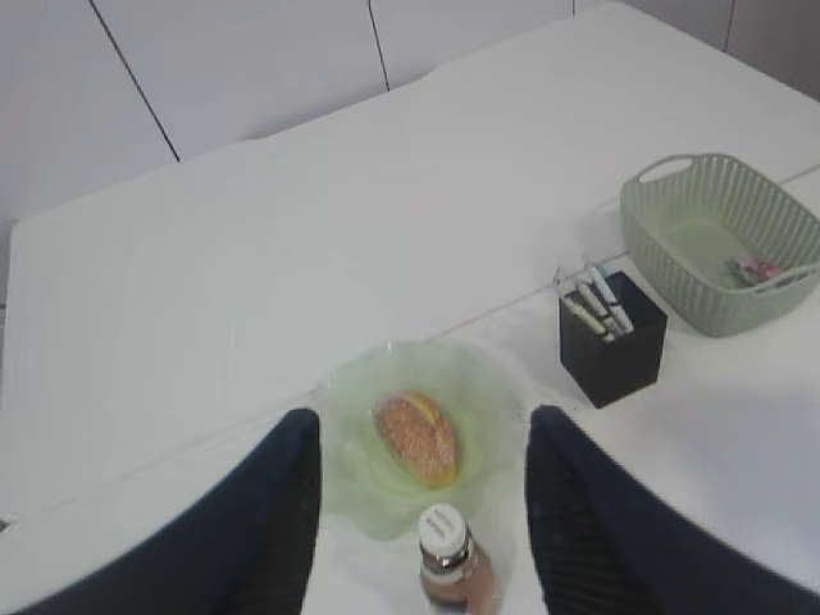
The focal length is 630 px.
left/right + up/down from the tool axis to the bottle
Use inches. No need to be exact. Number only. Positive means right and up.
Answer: [1, -11]
